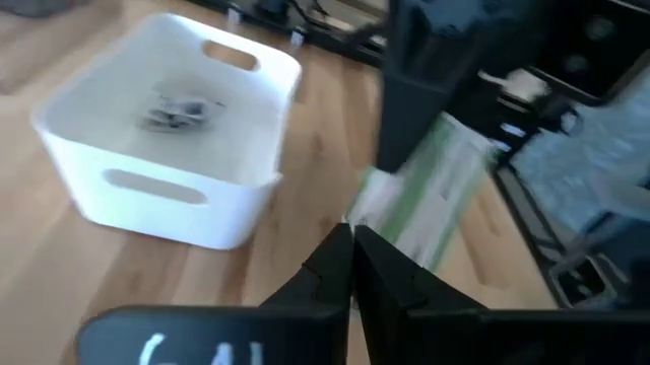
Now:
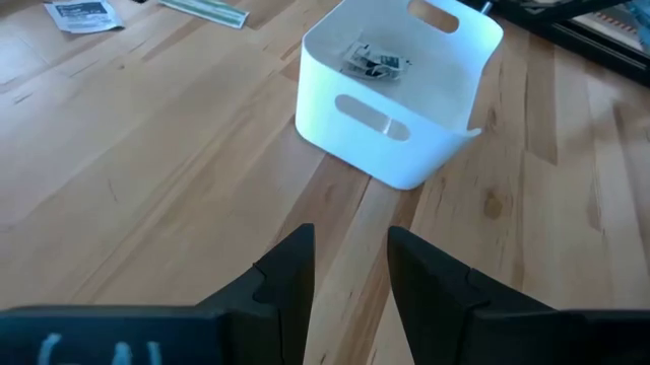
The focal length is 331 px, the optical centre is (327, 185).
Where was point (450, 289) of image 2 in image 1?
on the gripper
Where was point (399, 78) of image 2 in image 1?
[211, 124]
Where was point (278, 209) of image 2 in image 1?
[60, 328]
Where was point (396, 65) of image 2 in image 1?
[199, 112]
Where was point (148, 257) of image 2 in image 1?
out of view
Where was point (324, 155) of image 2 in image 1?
[125, 235]
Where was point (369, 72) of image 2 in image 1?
[172, 124]
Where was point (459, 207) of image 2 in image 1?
[296, 248]
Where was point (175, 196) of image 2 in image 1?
out of view
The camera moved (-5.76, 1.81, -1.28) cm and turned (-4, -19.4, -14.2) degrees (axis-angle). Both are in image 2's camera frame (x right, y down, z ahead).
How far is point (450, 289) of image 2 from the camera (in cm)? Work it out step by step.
Match in image 1: it moves with the camera, so can't triangulate
Depth ≈ 6.6 cm
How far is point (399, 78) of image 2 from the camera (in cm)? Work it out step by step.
Match in image 1: (211, 124)
Lens distortion: small
Corrected for the turn = (211, 124) rotated by (4, 19.4, 14.2) degrees = (346, 91)
Shift in x = 346 - 399 = -53 px
Pixels from centre = 346 - 327 = 19 px
Depth = (focal length · move right - pixels from centre · move ahead) / shift = (331 · (-5.76) - 19 · (-1.28)) / (-53) = (-1906.56 - (-24.32)) / (-53) = -1882.24 / (-53) = 35.5 cm
